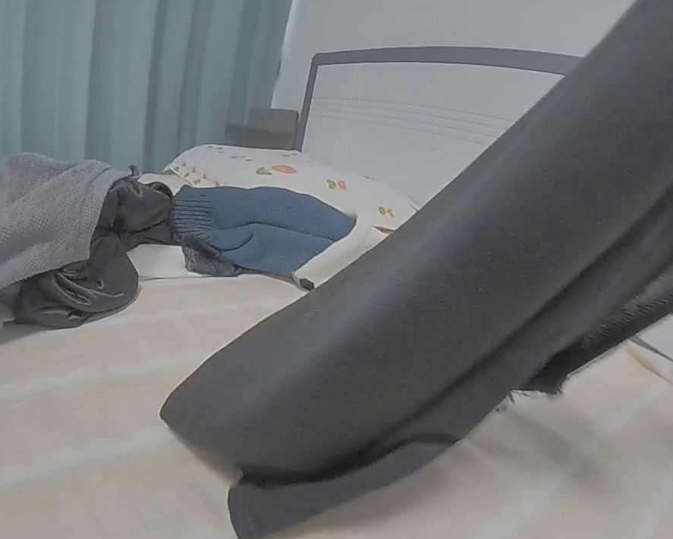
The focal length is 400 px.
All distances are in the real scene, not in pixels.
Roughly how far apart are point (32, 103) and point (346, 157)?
1.04 m

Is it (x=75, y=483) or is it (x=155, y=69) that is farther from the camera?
(x=155, y=69)

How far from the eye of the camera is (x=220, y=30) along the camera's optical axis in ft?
4.75

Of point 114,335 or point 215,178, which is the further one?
point 215,178

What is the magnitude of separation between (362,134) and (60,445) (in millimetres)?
1112

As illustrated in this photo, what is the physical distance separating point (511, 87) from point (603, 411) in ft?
2.23

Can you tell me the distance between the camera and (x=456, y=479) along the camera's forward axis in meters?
0.22

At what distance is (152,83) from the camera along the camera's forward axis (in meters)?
1.36

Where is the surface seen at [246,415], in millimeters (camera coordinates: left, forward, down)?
(36, 147, 57)

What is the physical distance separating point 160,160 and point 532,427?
61.44 inches

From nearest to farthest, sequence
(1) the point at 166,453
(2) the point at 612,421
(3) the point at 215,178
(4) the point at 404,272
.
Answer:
(4) the point at 404,272 < (1) the point at 166,453 < (2) the point at 612,421 < (3) the point at 215,178

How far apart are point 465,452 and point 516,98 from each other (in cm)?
76.6

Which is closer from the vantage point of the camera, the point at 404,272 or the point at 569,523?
the point at 404,272

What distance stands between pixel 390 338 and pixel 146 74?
1.56 m

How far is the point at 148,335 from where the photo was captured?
0.31m

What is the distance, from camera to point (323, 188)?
2.670ft

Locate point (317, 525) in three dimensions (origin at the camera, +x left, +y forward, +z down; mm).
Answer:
(8, 168, 126)

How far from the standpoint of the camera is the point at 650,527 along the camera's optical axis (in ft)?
0.68

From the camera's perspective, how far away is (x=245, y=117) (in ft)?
5.47

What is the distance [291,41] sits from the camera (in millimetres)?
1545

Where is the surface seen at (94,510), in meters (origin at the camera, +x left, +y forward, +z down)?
(0.117, 0.143, 0.108)

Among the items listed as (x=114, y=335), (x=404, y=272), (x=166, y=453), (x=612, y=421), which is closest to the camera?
(x=404, y=272)

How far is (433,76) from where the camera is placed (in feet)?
3.13
